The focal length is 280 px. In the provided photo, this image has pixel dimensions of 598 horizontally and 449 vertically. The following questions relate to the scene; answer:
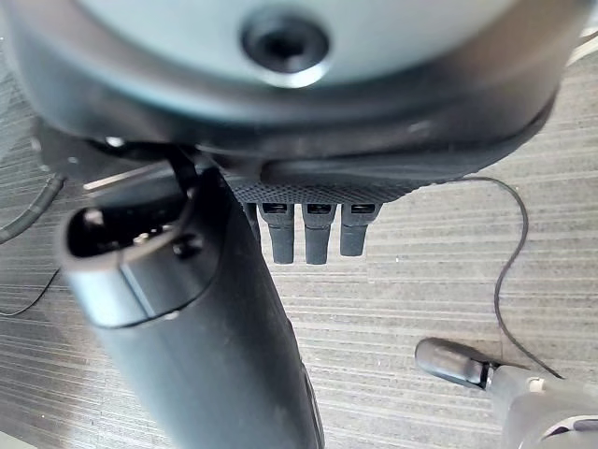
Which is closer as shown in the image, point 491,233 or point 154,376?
point 154,376

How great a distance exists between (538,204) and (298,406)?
2.227 ft

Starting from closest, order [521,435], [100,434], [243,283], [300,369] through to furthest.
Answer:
1. [243,283]
2. [300,369]
3. [521,435]
4. [100,434]

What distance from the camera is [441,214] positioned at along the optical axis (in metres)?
0.599

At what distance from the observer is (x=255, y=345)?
0.066 meters

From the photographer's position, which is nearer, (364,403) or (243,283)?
(243,283)

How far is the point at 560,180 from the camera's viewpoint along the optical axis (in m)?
0.548

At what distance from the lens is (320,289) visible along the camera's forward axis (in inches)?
26.44

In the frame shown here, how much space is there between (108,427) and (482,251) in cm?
113.2

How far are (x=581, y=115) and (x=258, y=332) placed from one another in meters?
0.792

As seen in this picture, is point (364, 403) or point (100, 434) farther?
point (100, 434)

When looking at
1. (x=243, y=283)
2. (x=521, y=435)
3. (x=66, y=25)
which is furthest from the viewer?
(x=521, y=435)

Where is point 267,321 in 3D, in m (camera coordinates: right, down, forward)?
(-0.008, 0.021, 0.070)

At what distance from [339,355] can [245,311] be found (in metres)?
0.641

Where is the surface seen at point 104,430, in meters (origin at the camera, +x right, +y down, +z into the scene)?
(-0.597, 0.600, 0.859)

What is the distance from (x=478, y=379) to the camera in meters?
0.515

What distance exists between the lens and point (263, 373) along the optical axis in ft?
0.223

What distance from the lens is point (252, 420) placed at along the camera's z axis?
6.8 cm

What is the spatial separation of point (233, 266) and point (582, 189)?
2.421 ft

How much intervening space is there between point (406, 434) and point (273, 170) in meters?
0.700

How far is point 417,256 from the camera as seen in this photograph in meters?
0.605

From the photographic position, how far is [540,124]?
0.219ft

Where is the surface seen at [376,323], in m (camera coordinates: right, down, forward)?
(0.170, 0.194, 0.620)
